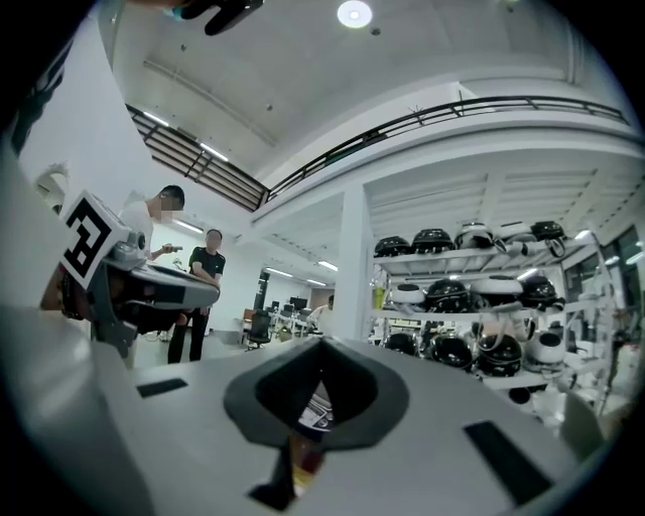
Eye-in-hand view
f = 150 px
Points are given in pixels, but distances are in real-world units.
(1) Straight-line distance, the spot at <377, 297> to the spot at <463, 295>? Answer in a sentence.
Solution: The distance from the spot at <377, 297> to the spot at <463, 295> is 24.0 in.
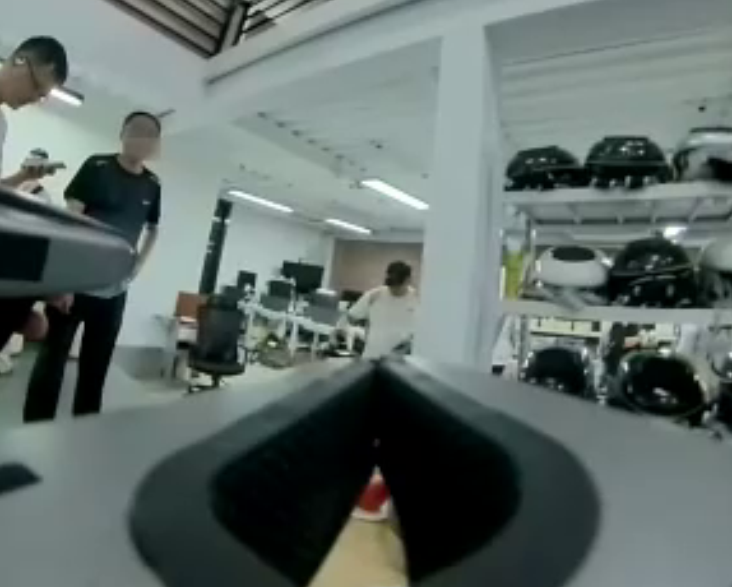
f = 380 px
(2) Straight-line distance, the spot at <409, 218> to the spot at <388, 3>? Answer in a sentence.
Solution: The distance from the spot at <409, 218> to the spot at <388, 3> is 187.2 in.
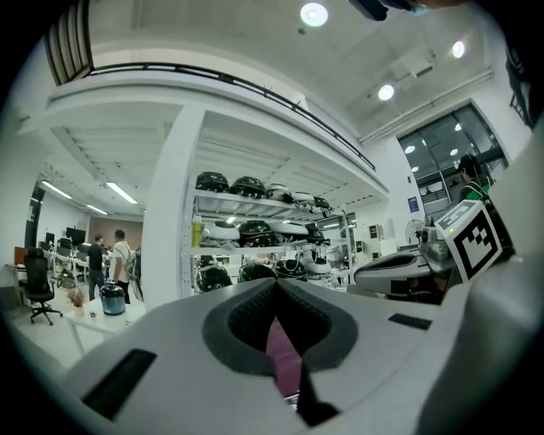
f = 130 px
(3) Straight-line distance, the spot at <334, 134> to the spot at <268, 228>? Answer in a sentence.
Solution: The distance from the spot at <334, 134> to the spot at <268, 228> is 113.4 in.
